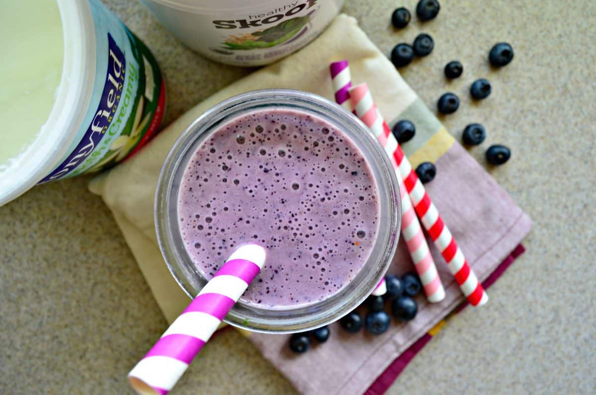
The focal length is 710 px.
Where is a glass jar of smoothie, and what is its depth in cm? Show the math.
Pixel: (280, 205)
Edge pixels: (178, 139), (384, 274)
Apparent size = √((384 - 178)² + (274 - 139)²) = 246 px
Physical size ≈ 8.5 cm
Depth = focal length × physical size / apparent size = 710 × 8.5 / 246 = 24.5 cm
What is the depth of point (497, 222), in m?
0.295
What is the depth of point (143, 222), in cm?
28.5
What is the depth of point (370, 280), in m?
0.246
